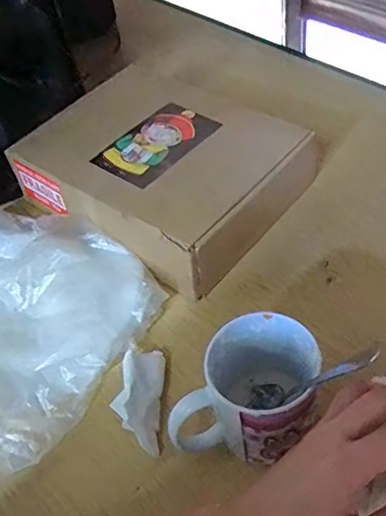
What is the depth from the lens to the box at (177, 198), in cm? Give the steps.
Edges: (6, 152), (320, 160)
Physical size across the view ≈ 34.6 cm
Apparent size = √((320 - 6)² + (160 - 152)²) = 314 px
Focal length ≈ 530 px
Distance = focal length · physical size / apparent size = 530 · 34.6 / 314 = 58.4 cm
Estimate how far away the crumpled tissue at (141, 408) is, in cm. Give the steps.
Edges: (156, 350), (149, 456)
Physical size across the view ≈ 8.7 cm
Apparent size = √((156 - 149)² + (456 - 350)²) = 106 px
Distance = focal length · physical size / apparent size = 530 · 8.7 / 106 = 43.5 cm
